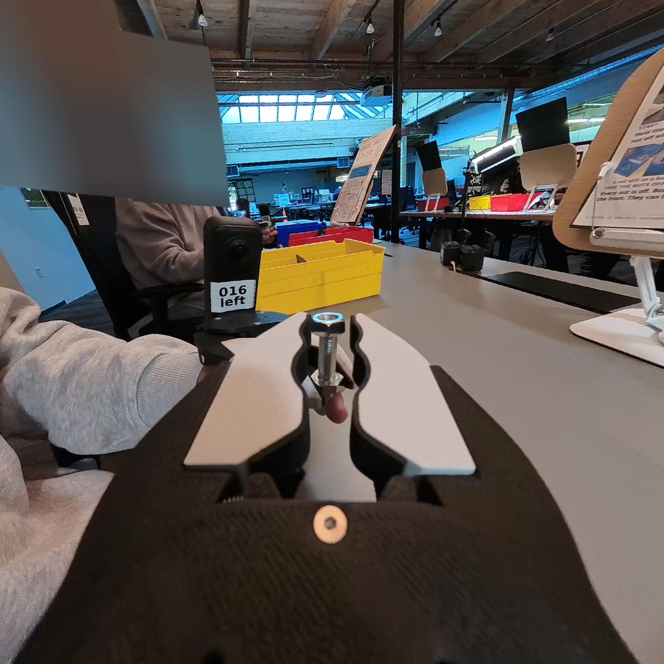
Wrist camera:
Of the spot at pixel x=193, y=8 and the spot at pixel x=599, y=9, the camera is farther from the spot at pixel x=599, y=9.
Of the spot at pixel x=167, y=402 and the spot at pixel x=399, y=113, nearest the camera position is the spot at pixel x=167, y=402.
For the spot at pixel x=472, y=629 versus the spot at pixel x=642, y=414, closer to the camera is the spot at pixel x=472, y=629.
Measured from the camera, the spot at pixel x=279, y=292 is 53.5 cm away.
